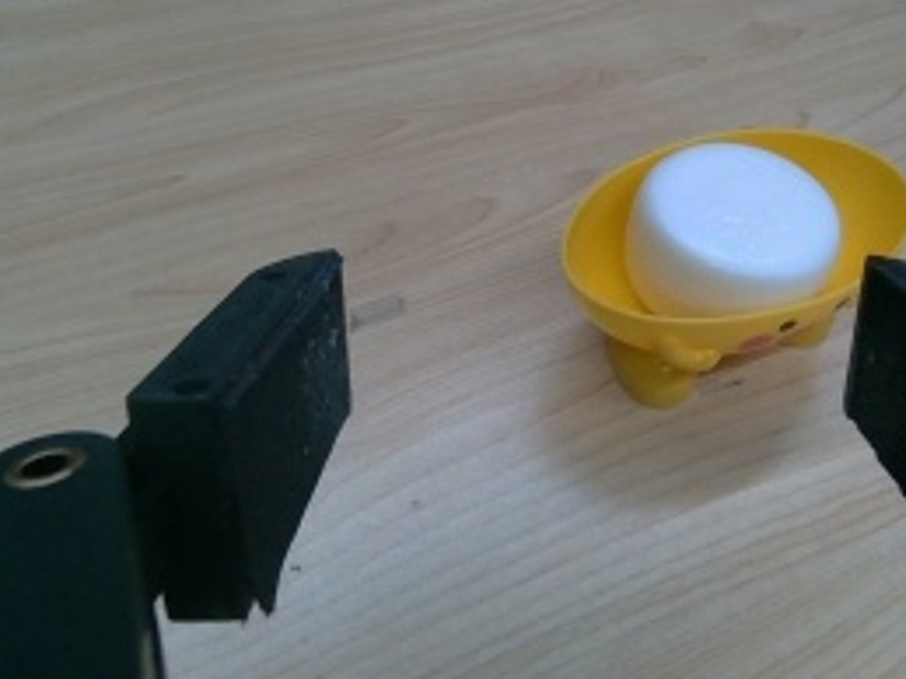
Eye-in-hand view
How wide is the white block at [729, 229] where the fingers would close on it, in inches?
around 2.5 in
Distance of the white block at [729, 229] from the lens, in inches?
around 9.0 in
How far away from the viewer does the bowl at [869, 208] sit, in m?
around 0.263 m
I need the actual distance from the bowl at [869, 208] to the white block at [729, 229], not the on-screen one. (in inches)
around 2.7 in
